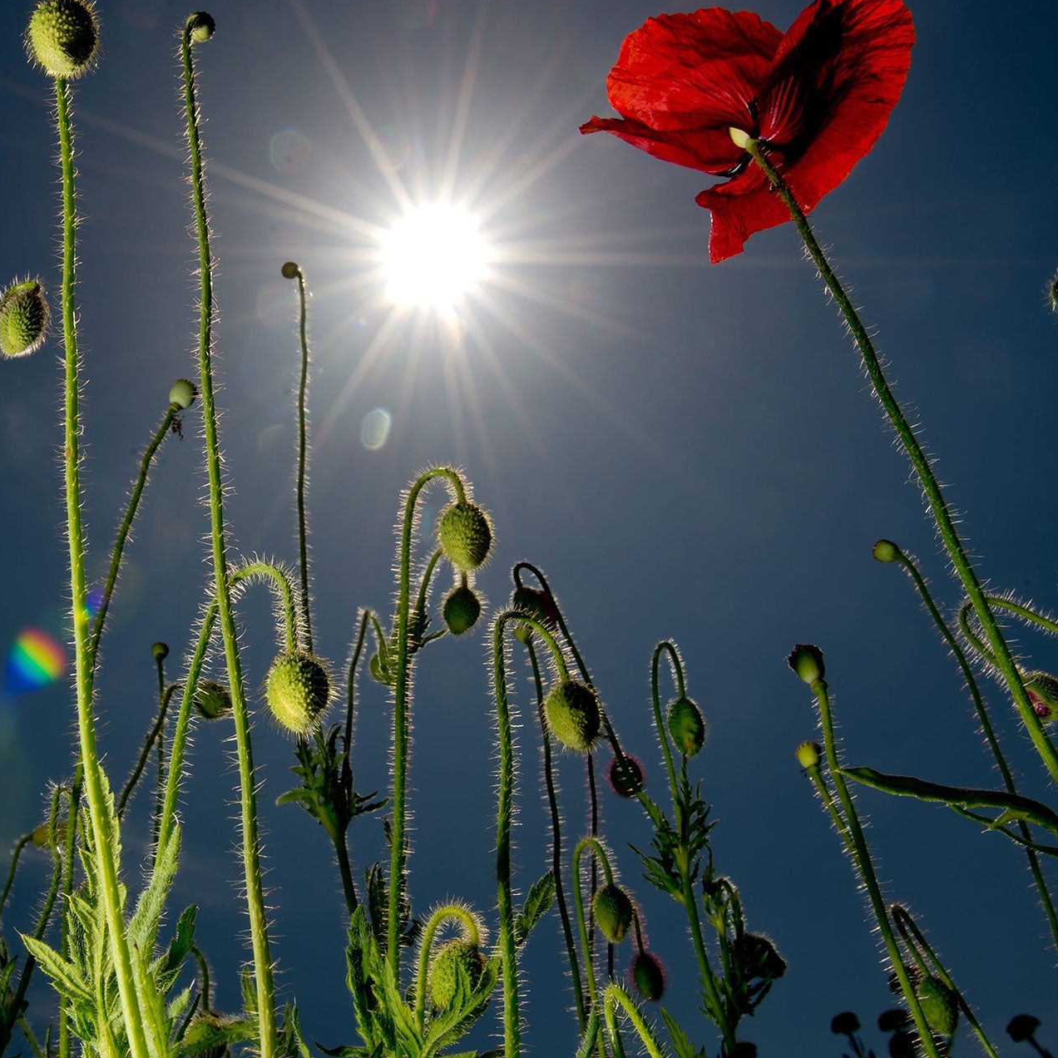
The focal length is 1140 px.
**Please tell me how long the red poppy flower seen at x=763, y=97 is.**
7.1 cm

